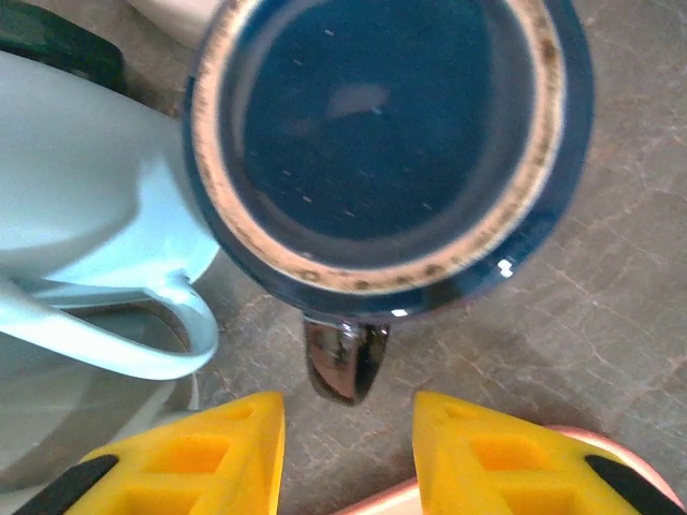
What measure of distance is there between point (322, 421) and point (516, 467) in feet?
0.359

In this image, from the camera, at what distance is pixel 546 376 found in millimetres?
149

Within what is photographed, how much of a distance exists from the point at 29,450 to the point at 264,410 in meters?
0.085

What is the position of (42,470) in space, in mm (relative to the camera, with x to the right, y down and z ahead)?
(-85, 60, 116)

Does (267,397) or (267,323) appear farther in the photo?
(267,323)

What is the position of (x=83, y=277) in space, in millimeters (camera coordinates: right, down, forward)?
(-77, 7, 121)

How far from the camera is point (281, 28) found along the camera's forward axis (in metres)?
0.084

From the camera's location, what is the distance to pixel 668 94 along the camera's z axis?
0.460ft

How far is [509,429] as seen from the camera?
7.1cm

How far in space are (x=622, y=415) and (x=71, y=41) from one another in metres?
0.231

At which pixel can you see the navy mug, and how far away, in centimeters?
(386, 140), 8.0 centimeters

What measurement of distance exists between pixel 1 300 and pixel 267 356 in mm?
95

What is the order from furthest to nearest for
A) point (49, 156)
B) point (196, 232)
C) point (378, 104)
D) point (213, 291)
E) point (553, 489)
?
1. point (213, 291)
2. point (196, 232)
3. point (49, 156)
4. point (378, 104)
5. point (553, 489)

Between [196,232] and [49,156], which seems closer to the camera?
[49,156]

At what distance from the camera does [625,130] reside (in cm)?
14.3

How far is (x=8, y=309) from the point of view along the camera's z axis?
10.2 centimetres

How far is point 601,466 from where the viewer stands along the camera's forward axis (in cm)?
6.1

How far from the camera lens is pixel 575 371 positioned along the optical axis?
147 mm
